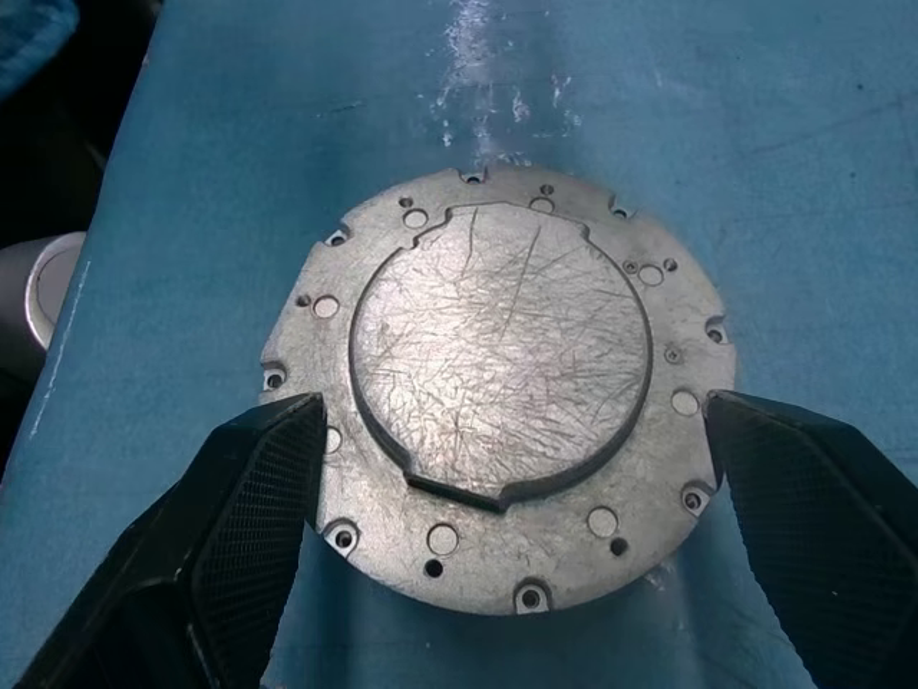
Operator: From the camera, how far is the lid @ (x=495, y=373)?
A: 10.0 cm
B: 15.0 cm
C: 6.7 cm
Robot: A
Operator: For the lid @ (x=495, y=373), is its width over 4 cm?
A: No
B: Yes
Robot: B
